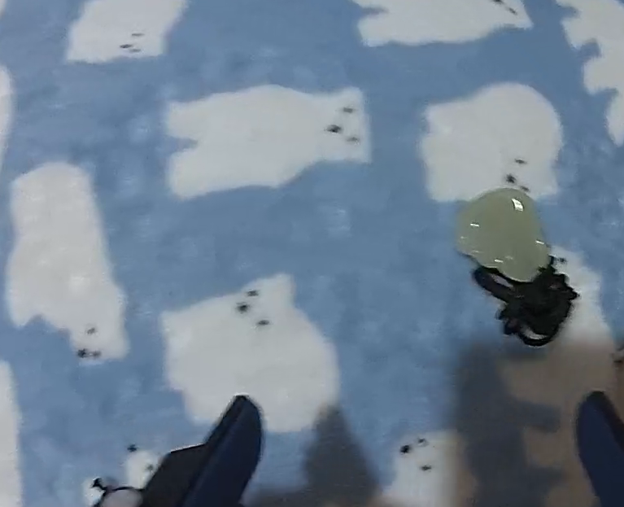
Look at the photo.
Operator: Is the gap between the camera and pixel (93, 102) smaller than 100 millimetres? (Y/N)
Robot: N
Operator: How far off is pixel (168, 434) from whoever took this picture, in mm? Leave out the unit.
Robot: 160
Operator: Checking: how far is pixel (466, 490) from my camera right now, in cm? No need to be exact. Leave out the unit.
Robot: 15
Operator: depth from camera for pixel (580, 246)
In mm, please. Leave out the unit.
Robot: 167
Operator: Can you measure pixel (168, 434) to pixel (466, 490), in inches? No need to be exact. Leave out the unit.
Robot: 4
